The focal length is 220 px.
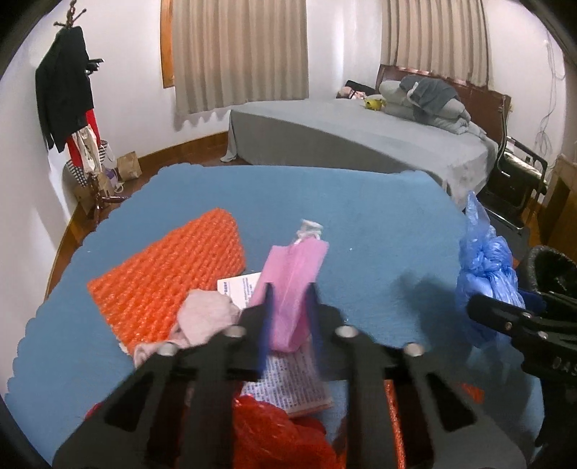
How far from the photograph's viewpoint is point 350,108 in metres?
1.53

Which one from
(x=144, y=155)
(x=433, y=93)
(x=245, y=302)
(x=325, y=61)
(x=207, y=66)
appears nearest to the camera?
(x=245, y=302)

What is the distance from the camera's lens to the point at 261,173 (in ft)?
1.17

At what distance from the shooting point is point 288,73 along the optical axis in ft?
6.78

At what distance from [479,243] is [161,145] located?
2.46 meters

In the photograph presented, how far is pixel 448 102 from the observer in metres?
1.09

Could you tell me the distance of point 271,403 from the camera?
90 millimetres

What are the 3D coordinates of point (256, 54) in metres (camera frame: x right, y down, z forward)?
(-0.360, -1.934, 1.747)

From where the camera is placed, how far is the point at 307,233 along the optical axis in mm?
154

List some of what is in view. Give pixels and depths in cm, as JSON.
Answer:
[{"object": "pink mask", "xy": [292, 289], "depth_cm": 12.2}]

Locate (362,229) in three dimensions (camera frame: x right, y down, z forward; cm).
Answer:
(8.2, -0.8, 24.5)

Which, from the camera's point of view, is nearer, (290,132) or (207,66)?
(290,132)

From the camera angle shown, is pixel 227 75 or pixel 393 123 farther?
pixel 227 75

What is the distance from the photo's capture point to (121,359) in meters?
0.12

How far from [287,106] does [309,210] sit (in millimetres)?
1502

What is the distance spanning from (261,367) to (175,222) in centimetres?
25.7

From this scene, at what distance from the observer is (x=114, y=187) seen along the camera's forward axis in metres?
1.53

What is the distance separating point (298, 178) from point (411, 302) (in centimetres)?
24.9
